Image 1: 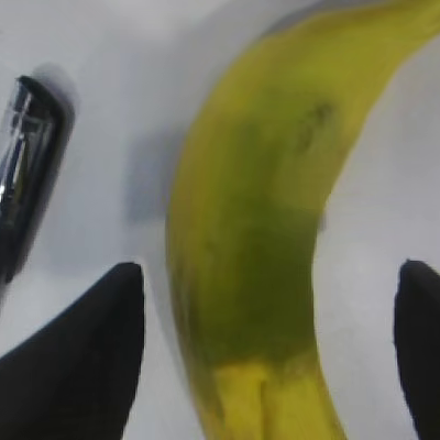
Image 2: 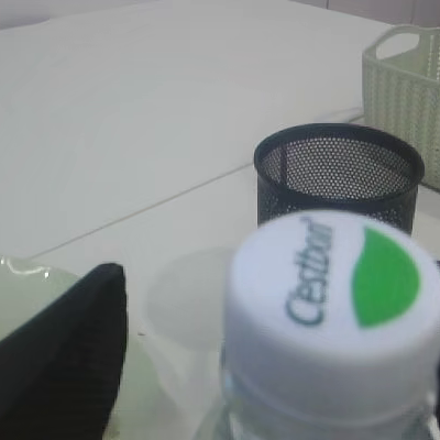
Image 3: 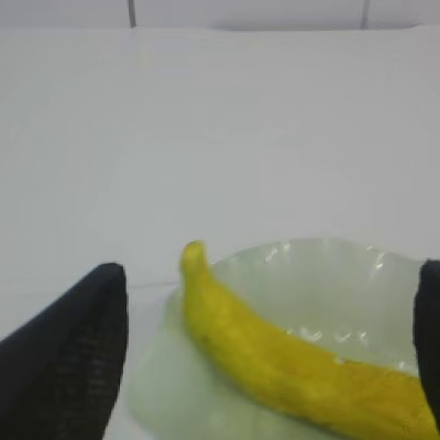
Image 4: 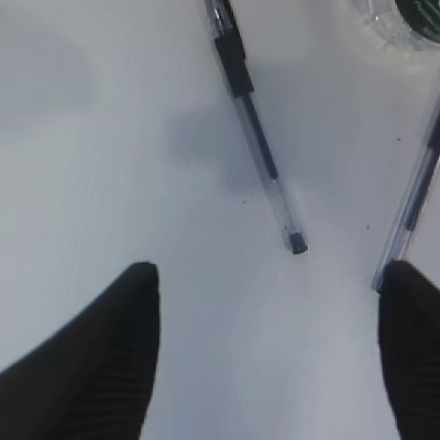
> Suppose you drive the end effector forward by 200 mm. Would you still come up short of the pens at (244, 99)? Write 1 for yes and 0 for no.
0
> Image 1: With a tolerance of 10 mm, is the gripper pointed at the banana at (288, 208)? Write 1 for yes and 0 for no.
0
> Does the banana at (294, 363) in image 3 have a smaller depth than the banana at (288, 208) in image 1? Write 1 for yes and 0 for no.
0
